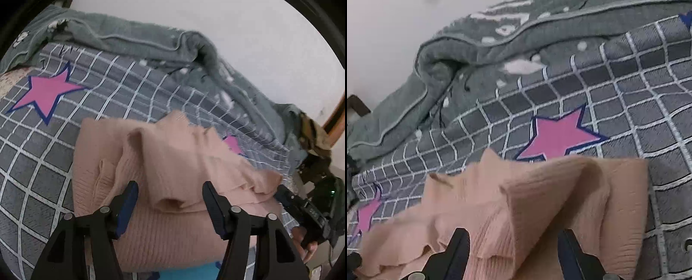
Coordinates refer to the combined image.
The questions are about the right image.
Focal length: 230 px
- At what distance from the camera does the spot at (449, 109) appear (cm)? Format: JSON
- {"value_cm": 41.7}
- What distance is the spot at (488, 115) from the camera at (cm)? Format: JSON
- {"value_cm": 38.3}
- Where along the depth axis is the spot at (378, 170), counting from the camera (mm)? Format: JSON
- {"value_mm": 477}
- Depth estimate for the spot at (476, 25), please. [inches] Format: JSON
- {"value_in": 18.1}
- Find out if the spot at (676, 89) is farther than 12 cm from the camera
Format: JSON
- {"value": true}
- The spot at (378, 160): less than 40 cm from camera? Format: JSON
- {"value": false}
